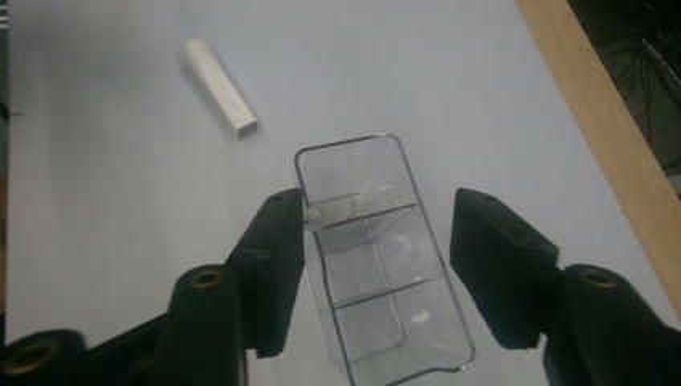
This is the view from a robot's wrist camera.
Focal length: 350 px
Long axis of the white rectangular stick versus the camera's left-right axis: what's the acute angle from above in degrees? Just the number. 54
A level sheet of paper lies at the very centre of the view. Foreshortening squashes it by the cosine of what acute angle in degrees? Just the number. 21
